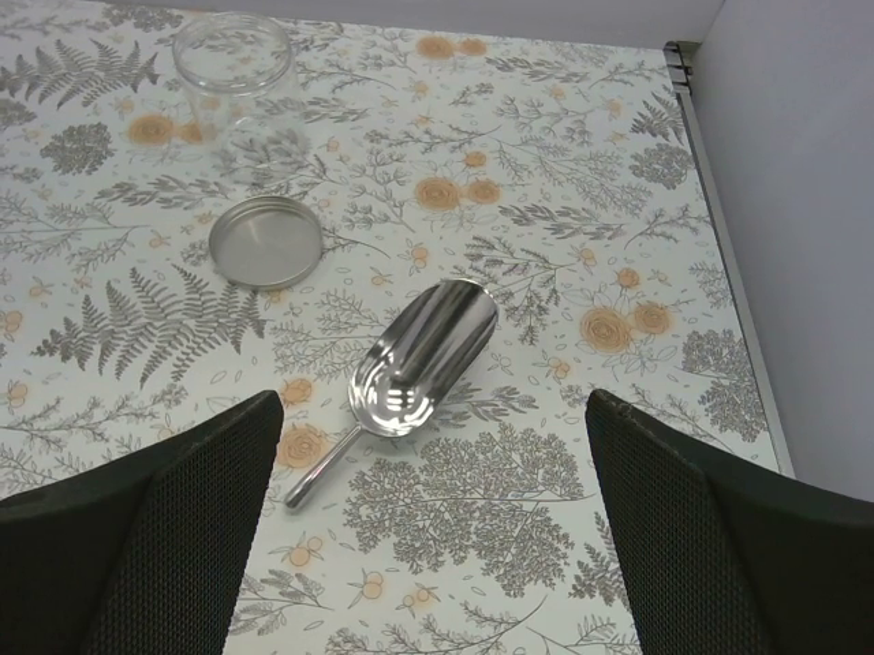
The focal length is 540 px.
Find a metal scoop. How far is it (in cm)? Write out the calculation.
Position in the image: (439, 335)
Opposite edges: (355, 373), (421, 425)
Apparent span = √((421 − 355)² + (425 − 373)²) = 84 px
Physical span ≈ 5.5 cm
Depth = focal length × physical span ÷ apparent span = 540 × 5.5 ÷ 84 = 35.4 cm
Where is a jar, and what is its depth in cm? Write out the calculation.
Position in the image: (232, 57)
Opposite edges: (192, 111), (298, 85)
Apparent span = √((298 − 192)² + (111 − 85)²) = 109 px
Physical span ≈ 8.5 cm
Depth = focal length × physical span ÷ apparent span = 540 × 8.5 ÷ 109 = 42.1 cm
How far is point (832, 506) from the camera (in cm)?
7.0
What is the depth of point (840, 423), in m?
0.371
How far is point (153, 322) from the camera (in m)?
0.385
